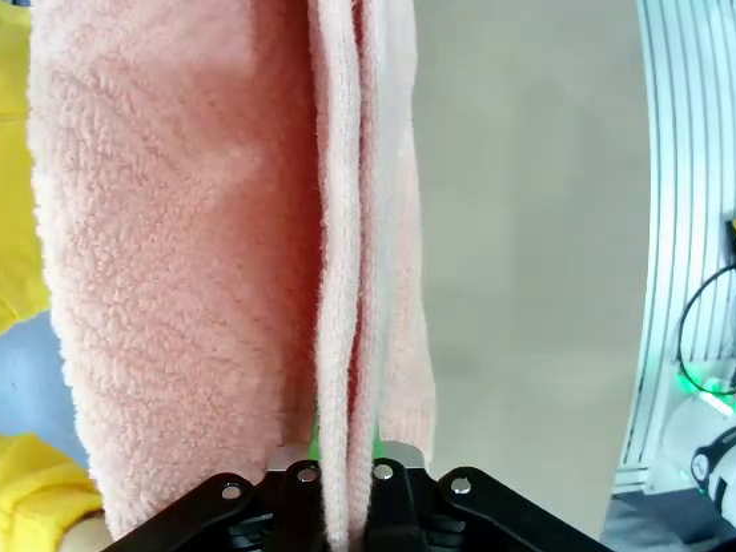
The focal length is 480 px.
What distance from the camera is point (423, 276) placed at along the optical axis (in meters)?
0.51

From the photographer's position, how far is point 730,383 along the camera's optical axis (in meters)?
0.60

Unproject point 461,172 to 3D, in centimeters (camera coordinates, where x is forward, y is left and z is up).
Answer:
(48.2, -9.6, 10.6)

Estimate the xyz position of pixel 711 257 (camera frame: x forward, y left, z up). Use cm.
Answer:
(60.4, -52.2, 3.0)

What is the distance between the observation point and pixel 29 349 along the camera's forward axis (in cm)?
157.7

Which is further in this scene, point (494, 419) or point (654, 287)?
point (654, 287)

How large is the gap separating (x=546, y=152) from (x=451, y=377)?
0.866 ft

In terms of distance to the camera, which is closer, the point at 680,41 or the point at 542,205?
the point at 542,205

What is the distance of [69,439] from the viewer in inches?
64.68

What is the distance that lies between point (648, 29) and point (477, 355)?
0.53m

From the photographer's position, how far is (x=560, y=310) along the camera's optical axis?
500 millimetres

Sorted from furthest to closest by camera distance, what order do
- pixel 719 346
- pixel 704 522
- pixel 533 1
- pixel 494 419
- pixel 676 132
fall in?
pixel 704 522 > pixel 719 346 > pixel 676 132 > pixel 494 419 > pixel 533 1

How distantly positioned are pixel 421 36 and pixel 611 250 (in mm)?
305

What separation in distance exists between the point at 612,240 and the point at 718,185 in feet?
0.97

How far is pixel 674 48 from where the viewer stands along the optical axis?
0.55 meters

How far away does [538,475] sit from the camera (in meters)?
0.54

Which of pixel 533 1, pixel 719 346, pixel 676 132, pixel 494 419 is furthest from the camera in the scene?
pixel 719 346

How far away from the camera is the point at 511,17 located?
0.45 metres

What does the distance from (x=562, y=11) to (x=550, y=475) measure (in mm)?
542

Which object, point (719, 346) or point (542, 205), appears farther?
point (719, 346)

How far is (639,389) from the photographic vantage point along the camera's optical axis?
2.147 ft

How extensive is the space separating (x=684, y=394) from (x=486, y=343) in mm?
409

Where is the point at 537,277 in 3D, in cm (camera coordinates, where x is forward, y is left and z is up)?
(49.6, -18.1, -0.1)
